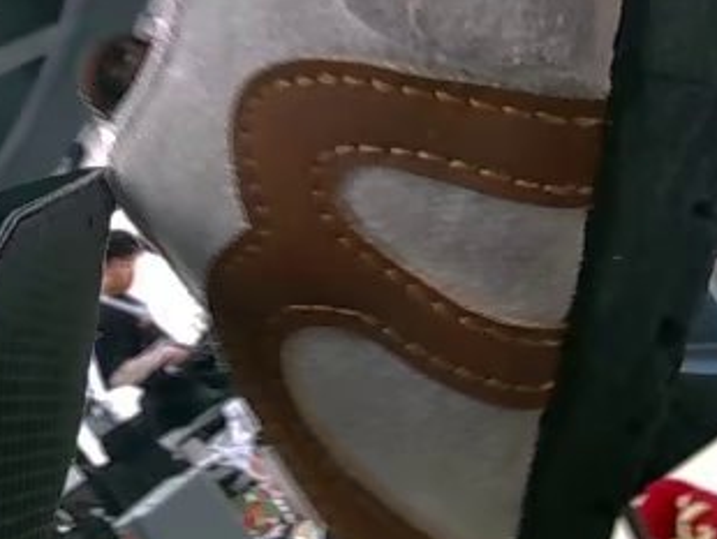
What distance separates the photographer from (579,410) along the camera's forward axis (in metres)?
0.085

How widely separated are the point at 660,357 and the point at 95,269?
2.14 inches

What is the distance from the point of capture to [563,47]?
77 millimetres

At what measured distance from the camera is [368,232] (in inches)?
3.50

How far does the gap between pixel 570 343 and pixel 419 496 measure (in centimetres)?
2.7

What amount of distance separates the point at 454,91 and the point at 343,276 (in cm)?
2.2

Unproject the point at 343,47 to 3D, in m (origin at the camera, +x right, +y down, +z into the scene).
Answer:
(-0.001, -0.021, 0.083)

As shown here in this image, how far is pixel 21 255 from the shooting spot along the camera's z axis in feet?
0.250

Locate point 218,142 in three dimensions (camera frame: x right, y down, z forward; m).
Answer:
(-0.014, -0.013, 0.092)

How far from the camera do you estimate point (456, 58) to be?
0.080 m

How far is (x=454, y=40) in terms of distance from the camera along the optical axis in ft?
0.261

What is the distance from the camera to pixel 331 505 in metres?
0.105

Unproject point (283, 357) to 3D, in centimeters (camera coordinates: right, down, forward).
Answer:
(-0.8, 0.9, 9.9)

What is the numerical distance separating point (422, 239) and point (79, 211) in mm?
34

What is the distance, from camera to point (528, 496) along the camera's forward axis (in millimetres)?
91

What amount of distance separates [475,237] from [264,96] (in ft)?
0.081

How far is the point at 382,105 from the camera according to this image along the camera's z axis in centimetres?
8.3

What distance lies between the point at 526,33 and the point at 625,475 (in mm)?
42
